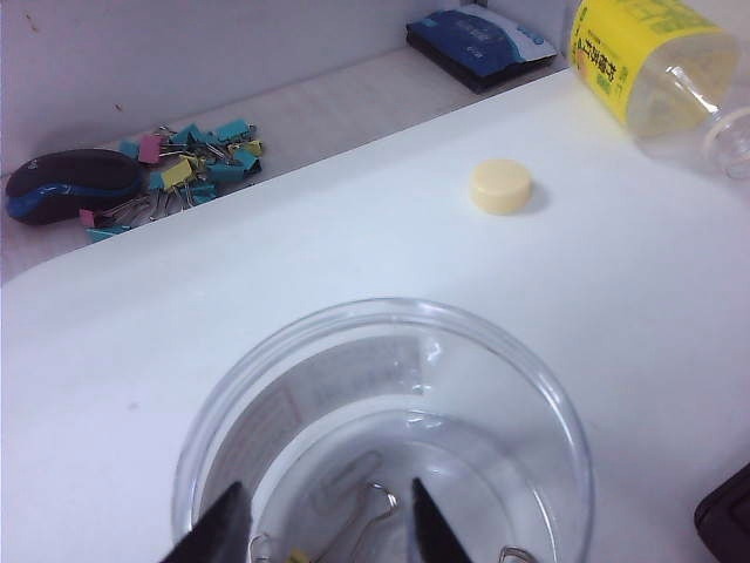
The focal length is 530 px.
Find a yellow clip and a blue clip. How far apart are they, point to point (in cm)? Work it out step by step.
Yellow clip: at (181, 173), depth: about 40.8 cm
Blue clip: at (129, 147), depth: about 46.2 cm
Gap in the image plane: about 7.2 cm
Depth gap = 46.2 - 40.8 = 5.4 cm
Total distance = sqrt(gap in the image plane^2 + depth gap^2) = sqrt(7.2^2 + 5.4^2) = 9.0 cm
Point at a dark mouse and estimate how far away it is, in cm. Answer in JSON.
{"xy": [55, 184], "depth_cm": 39.5}
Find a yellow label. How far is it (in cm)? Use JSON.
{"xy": [615, 34], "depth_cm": 30.7}
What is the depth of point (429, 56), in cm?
53.9
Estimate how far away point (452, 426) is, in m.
0.198
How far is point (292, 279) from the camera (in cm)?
26.5
